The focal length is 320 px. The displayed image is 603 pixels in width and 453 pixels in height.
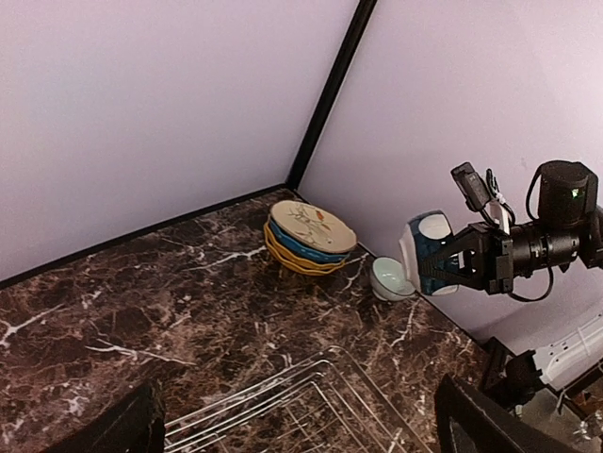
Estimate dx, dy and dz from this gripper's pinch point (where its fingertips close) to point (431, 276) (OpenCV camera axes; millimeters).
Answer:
(160, 4, 260)

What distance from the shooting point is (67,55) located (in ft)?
1.020

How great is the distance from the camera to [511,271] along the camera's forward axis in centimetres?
29.0

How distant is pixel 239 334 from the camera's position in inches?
20.02

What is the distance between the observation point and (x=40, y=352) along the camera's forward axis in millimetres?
345

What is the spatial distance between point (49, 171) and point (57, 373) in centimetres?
29.7

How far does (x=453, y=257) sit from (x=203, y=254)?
45.3 cm

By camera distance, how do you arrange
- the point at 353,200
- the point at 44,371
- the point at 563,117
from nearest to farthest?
the point at 44,371 → the point at 563,117 → the point at 353,200

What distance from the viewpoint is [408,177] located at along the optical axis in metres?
0.756

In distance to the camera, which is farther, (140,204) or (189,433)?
(140,204)

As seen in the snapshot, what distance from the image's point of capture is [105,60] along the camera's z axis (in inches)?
14.19

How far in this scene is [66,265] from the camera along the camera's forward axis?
1.542ft

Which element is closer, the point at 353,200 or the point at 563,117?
the point at 563,117

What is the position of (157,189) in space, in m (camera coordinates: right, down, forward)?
(-0.268, -0.076, 0.598)

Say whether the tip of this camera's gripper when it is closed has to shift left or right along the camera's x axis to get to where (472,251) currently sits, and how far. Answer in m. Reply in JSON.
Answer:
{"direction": "right", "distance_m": 0.198}

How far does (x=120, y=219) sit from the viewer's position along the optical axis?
56.4 centimetres

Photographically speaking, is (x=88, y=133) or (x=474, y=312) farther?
(x=474, y=312)

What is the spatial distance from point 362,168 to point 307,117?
199 mm

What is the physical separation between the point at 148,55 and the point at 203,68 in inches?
4.54

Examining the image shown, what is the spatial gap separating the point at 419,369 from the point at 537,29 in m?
0.740

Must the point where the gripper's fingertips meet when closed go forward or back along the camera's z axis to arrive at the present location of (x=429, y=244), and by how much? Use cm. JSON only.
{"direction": "forward", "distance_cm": 26.6}

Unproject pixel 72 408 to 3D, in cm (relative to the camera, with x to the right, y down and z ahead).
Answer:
(-29.3, 23.8, 31.2)

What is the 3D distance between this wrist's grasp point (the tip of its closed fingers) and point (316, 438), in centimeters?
40.4

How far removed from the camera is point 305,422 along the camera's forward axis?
0.422m

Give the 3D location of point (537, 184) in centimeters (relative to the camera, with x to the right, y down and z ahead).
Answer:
(50.1, -8.9, 53.0)

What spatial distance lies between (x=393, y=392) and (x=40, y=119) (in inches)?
27.86

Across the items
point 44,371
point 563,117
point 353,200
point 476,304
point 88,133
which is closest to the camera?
point 44,371
